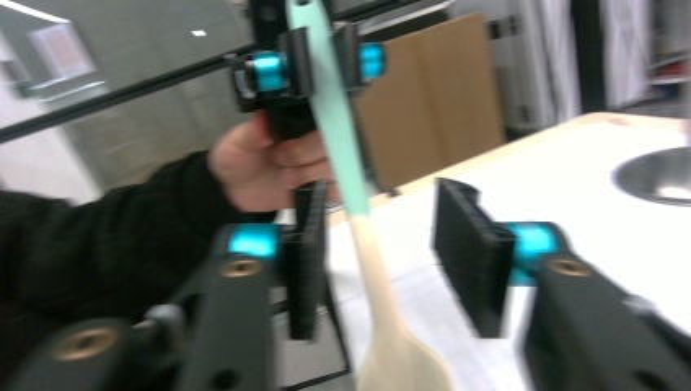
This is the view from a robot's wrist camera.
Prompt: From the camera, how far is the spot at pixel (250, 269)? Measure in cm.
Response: Roughly 6.6 centimetres from the viewpoint.

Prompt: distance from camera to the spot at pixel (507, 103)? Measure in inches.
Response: About 91.3 inches from the camera.

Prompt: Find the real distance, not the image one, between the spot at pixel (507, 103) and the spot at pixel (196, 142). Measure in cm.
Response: It's about 238.1 centimetres.

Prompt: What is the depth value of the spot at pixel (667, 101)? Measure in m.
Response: About 2.228 metres.

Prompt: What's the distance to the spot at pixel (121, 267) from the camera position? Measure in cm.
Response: Somewhere near 33.6 centimetres.

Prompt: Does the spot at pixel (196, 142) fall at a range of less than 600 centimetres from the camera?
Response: Yes

